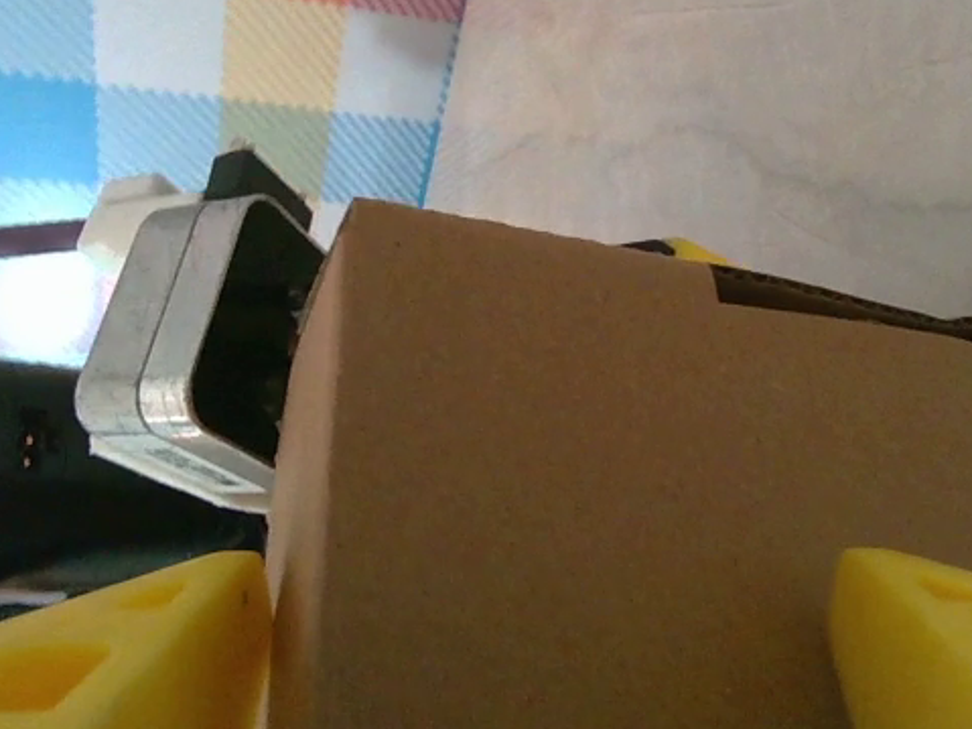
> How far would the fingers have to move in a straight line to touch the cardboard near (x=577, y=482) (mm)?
14
